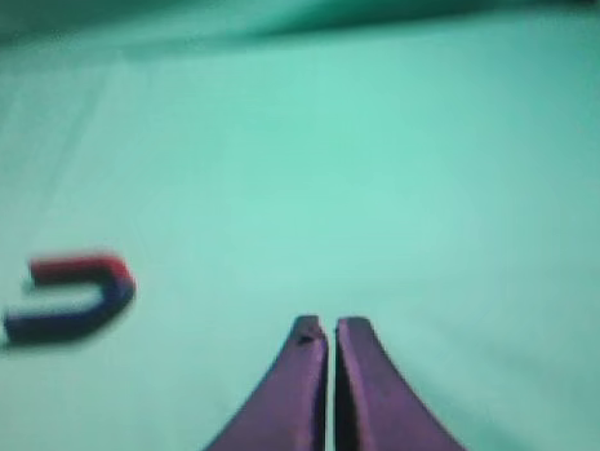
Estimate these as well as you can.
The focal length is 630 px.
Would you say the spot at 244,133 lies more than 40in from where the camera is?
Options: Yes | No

No

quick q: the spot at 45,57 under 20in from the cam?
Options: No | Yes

No

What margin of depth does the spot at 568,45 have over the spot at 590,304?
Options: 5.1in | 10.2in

10.2in

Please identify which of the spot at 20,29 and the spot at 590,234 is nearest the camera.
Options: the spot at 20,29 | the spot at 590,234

the spot at 590,234

